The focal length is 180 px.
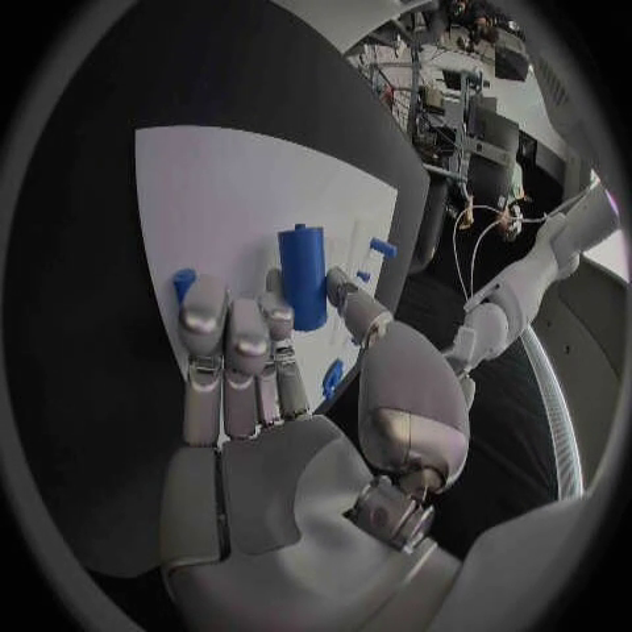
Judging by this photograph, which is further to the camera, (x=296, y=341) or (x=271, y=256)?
(x=296, y=341)

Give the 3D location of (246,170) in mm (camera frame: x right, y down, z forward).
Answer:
(-43, -77, 98)

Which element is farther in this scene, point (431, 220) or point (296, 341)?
point (431, 220)

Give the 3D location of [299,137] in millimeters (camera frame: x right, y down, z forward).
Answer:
(-9, -117, 118)

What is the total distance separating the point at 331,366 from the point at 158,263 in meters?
0.31

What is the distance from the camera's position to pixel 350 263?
23.2 centimetres

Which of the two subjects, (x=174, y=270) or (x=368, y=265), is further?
(x=368, y=265)

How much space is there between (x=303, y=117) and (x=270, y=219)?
0.08 m

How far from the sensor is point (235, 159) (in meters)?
0.09

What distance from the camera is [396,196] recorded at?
11.79 inches

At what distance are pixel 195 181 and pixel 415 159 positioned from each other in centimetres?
45.4

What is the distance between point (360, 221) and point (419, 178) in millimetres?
353

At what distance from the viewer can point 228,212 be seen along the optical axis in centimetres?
10.2

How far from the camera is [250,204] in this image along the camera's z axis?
11.1 cm

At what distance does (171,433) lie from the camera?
5.13 inches

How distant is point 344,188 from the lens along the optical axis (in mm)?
173

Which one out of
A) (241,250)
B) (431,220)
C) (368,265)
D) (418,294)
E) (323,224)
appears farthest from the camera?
(418,294)

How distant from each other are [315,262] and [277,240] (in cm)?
4.4

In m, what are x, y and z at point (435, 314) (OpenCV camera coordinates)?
(1.481, -0.006, 1.807)

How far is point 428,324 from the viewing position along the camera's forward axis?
1.64 meters

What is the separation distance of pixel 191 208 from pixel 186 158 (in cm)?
2.4

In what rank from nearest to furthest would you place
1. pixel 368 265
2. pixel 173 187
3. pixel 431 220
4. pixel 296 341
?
pixel 173 187, pixel 296 341, pixel 368 265, pixel 431 220

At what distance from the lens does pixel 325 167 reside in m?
0.14
